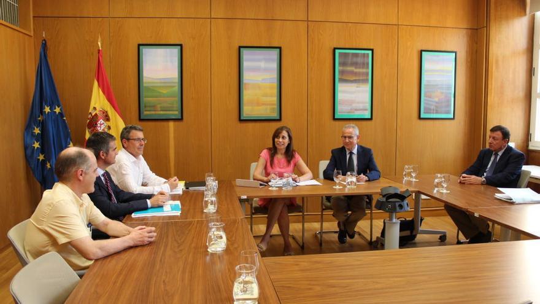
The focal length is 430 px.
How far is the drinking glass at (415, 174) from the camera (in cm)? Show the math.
Edges: (414, 165), (414, 181)
Physical span ≈ 16.5 cm
Apparent span = 181 − 165 = 16 px
Depth = focal length × physical span ÷ apparent span = 430 × 16.5 ÷ 16 = 443.4 cm
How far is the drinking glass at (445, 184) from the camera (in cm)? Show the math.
Edges: (444, 173), (444, 193)
Physical span ≈ 17.6 cm
Apparent span = 193 − 173 = 20 px
Depth = focal length × physical span ÷ apparent span = 430 × 17.6 ÷ 20 = 378.4 cm
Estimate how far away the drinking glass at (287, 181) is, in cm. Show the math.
Edges: (288, 172), (287, 189)
Physical span ≈ 15.8 cm
Apparent span = √((288 − 287)² + (189 − 172)²) = 17 px
Depth = focal length × physical span ÷ apparent span = 430 × 15.8 ÷ 17 = 399.6 cm
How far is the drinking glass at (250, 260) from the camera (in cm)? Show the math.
Edges: (256, 250), (256, 274)
Physical span ≈ 9.1 cm
Apparent span = 274 − 250 = 24 px
Depth = focal length × physical span ÷ apparent span = 430 × 9.1 ÷ 24 = 163.0 cm
